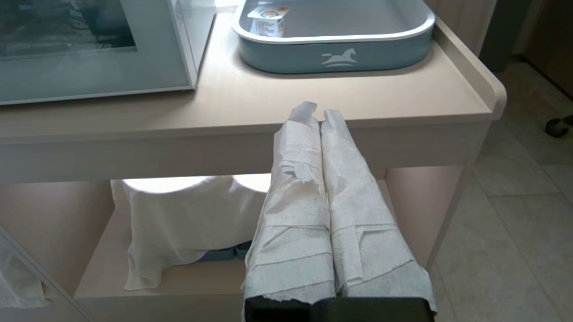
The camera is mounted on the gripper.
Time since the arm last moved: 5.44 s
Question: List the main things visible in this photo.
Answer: A gripper with wrapped fingers, a pale counter with a shelf below, a grey-blue tub with a small container in it, a white cloth and a tiled floor are visible.

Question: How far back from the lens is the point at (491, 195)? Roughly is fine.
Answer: about 146 cm

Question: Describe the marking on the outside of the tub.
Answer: It has a pale emblem that looks like a running horse.

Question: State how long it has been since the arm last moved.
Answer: 5.44 s

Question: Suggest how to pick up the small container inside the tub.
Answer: Reach in from above and grip gently.

